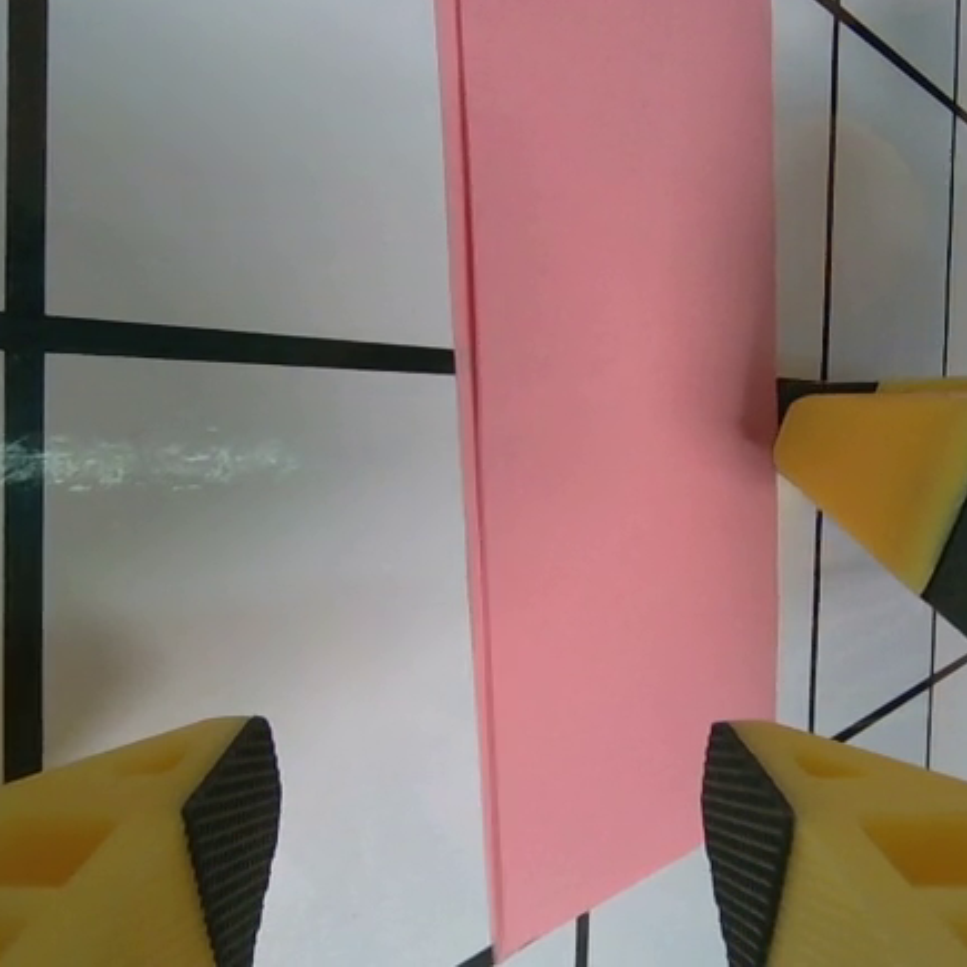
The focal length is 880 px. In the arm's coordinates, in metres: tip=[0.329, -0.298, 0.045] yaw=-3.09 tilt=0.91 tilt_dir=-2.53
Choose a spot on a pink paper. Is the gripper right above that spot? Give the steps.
Pink paper: pixel (603, 23)
Going straight down, the gripper lands at: (294, 687)
Offset right in the picture ≈ 0.063 m
Offset up in the picture ≈ 0.106 m
Picture right, in the arm's axes = (cos(yaw), sin(yaw)) = (cos(-3.09), sin(-3.09)) = (-0.999, -0.052)
Picture up, in the arm's axes = (-sin(yaw), cos(yaw)) = (0.052, -0.999)
Move = offset right · picture right + offset up · picture up = 0.063 · (-0.999, -0.052) + 0.106 · (0.052, -0.999) = (-0.057, -0.109) m
Target = tip + move = (0.329, -0.298) + (-0.057, -0.109) = (0.272, -0.407) m
Length of the move = √((-0.057)² + (-0.109)²) = 0.123 m
Lined up (within 0.02 m)? 0.123 ≥ 0.02, so no
